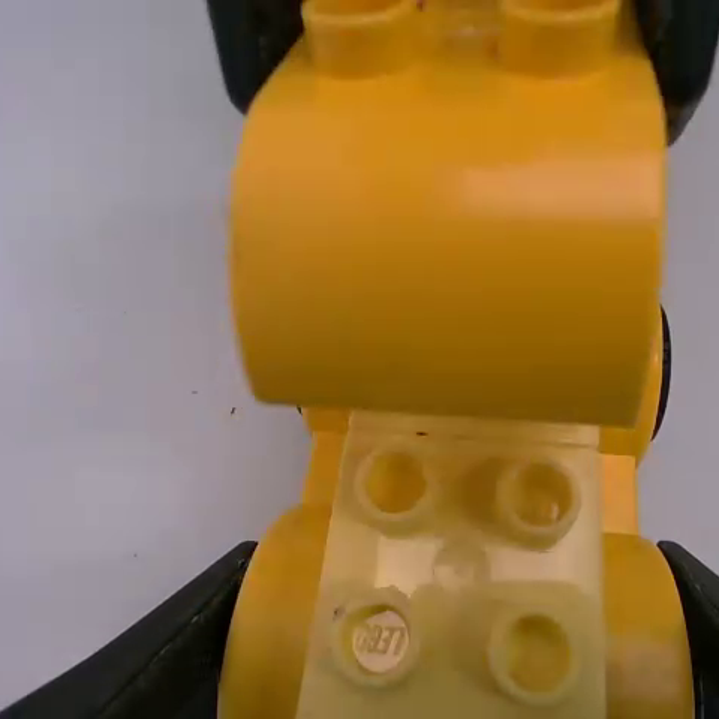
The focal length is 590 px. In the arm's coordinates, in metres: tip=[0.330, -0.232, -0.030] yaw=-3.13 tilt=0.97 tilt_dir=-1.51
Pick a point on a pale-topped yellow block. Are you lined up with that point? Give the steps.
Pale-topped yellow block: at (456, 565)
Where the gripper would land if lowered vertically: (450, 577)
Error right in the image ≈ 0.003 m
Error up in the image ≈ -0.004 m
Image right, in the arm's axes = (cos(yaw), sin(yaw)) = (cos(-3.13), sin(-3.13)) = (-1.000, -0.012)
Image up, in the arm's axes = (-sin(yaw), cos(yaw)) = (0.012, -1.000)
Move = error right · image right + error up · image up = 0.003 · (-1.000, -0.012) + (-0.004) · (0.012, -1.000) = (-0.003, 0.004) m
New position = tip + move = (0.330, -0.232) + (-0.003, 0.004) = (0.327, -0.228) m
Distance to move = √((-0.003)² + 0.004²) = 0.005 m
Lined up (within 0.02 m)? 0.005 < 0.02, so yes
